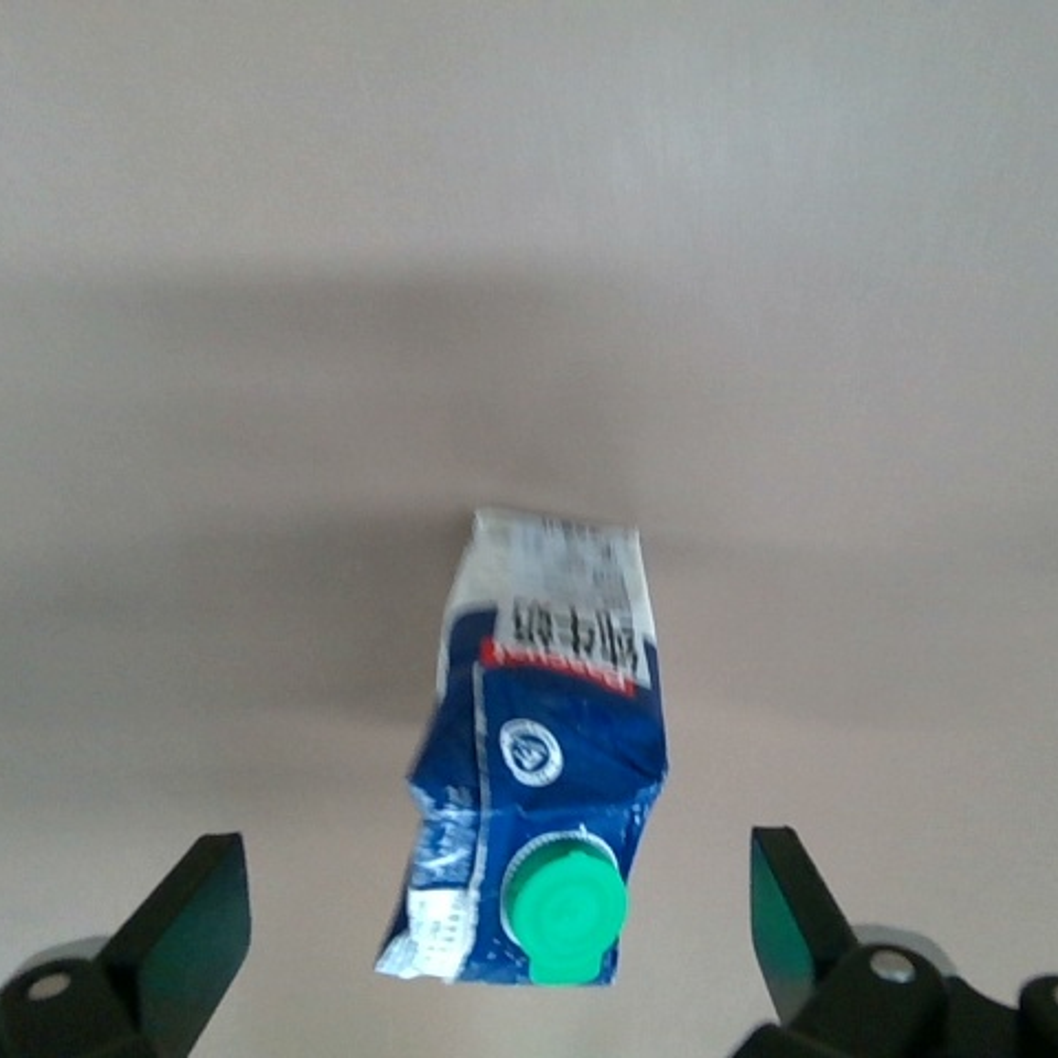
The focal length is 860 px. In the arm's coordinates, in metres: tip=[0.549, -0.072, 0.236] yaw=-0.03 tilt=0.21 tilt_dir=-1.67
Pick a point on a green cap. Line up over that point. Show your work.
Green cap: at (567, 902)
Spot straight below the gripper: (534, 498)
Gap right in the image ~ 0.014 m
Gap up in the image ~ -0.051 m
Image right, in the arm's axes = (cos(yaw), sin(yaw)) = (cos(-0.03), sin(-0.03)) = (1.000, -0.030)
Image up, in the arm's axes = (-sin(yaw), cos(yaw)) = (0.030, 1.000)
Move = gap right * image right + gap up * image up = 0.014 * (1.000, -0.030) + (-0.051) * (0.030, 1.000) = (0.012, -0.051) m
New position = tip + move = (0.549, -0.072) + (0.012, -0.051) = (0.561, -0.123) m
Distance to move = sqrt(0.012**2 + (-0.051)**2) = 0.052 m
Lined up to begin with (within 0.02 m)? 0.052 >= 0.02, so no
